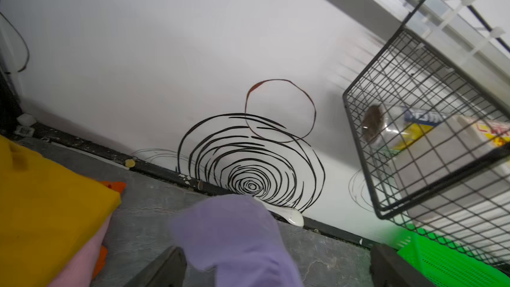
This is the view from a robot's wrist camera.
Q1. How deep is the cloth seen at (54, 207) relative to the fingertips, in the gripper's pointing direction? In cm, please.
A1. Around 9.8 cm to go.

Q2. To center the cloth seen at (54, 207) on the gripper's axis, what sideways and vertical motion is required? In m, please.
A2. It's 0.238 m to the left and 0.067 m down.

